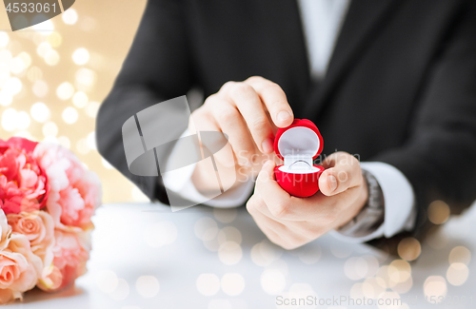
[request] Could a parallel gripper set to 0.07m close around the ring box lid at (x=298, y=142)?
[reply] yes
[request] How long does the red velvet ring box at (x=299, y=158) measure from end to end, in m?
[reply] 0.075m
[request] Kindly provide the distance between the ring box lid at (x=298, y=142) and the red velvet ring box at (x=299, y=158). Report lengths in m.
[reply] 0.016m
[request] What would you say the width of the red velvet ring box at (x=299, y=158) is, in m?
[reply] 0.039m
